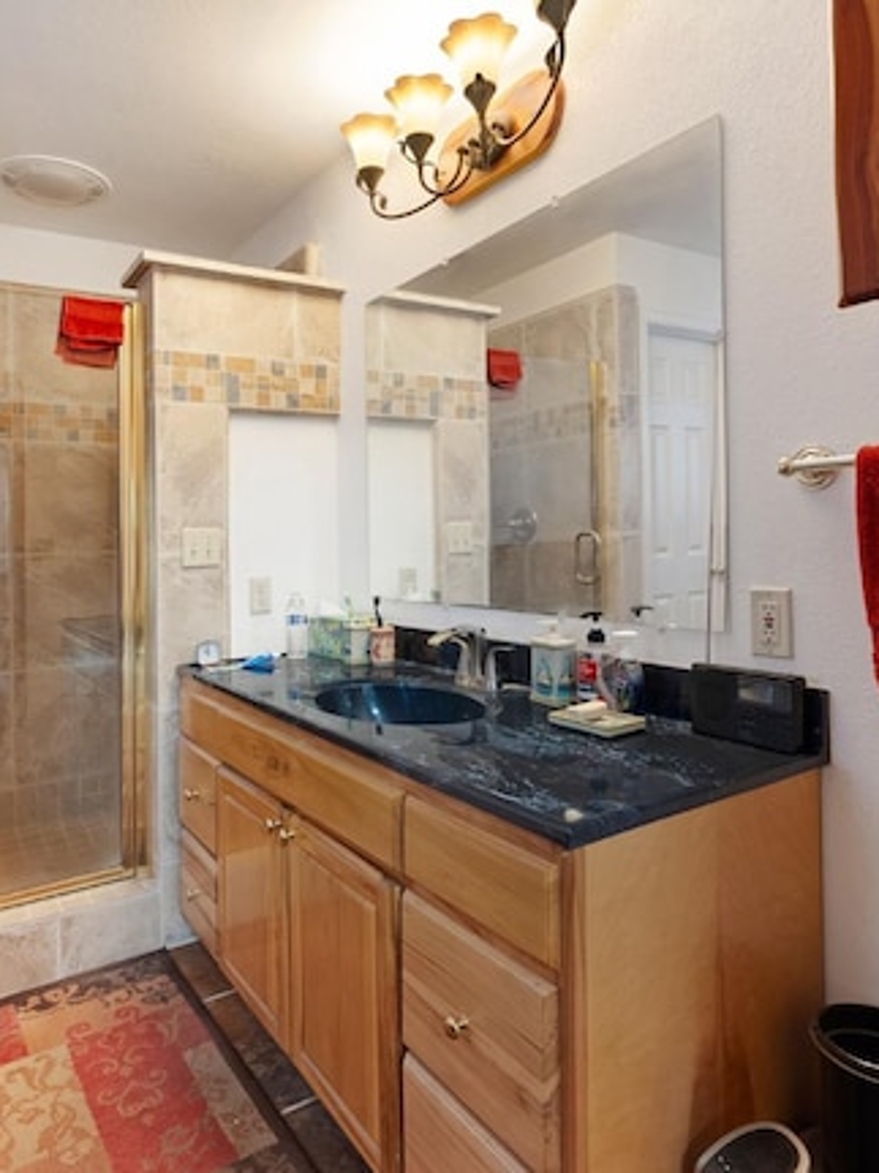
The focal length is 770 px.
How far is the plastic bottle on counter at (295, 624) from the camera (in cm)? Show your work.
Endpoints: (296, 591), (296, 658)
Physical size: about 21.0 cm
Apparent size = 658 - 591 = 67 px
Depth = focal length * physical size / apparent size = 770 * 21.0 / 67 = 241.3 cm
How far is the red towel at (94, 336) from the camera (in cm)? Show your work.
Endpoints: (91, 296), (91, 368)
Physical size: about 21.5 cm
Apparent size = 368 - 296 = 72 px
Depth = focal length * physical size / apparent size = 770 * 21.5 / 72 = 229.9 cm
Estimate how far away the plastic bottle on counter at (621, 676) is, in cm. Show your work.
Endpoints: (621, 630), (621, 711)
Physical size: about 15.5 cm
Apparent size = 711 - 630 = 81 px
Depth = focal length * physical size / apparent size = 770 * 15.5 / 81 = 147.3 cm
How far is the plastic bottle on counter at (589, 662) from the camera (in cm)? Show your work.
Endpoints: (594, 613), (588, 700)
Physical size: about 17.8 cm
Apparent size = sqrt((594 - 588)^2 + (700 - 613)^2) = 87 px
Depth = focal length * physical size / apparent size = 770 * 17.8 / 87 = 157.5 cm
